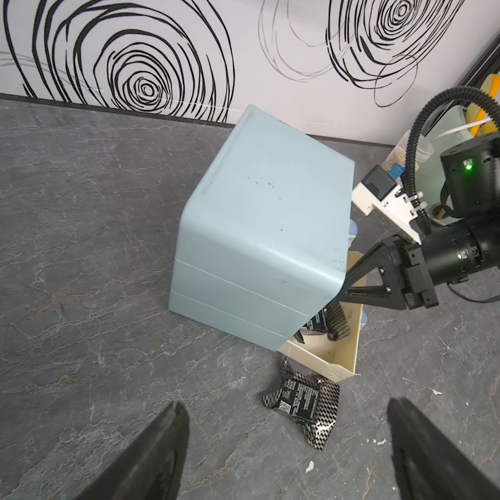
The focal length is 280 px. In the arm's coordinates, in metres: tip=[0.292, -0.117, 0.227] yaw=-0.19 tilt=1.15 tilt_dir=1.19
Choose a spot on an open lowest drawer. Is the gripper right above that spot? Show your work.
Open lowest drawer: pixel (327, 363)
Going straight down, the gripper lands at: (194, 454)
Error right in the image ≈ 0.122 m
Error up in the image ≈ 0.079 m
Image right, in the arm's axes = (cos(yaw), sin(yaw)) = (cos(-0.19), sin(-0.19)) = (0.982, -0.189)
Image up, in the arm's axes = (-sin(yaw), cos(yaw)) = (0.189, 0.982)
Move = error right × image right + error up × image up = 0.122 × (0.982, -0.189) + 0.079 × (0.189, 0.982) = (0.135, 0.055) m
Goal = tip + move = (0.292, -0.117) + (0.135, 0.055) = (0.427, -0.062) m
Length of the move = √(0.135² + 0.055²) = 0.146 m
Lined up (within 0.02 m)? 0.146 ≥ 0.02, so no
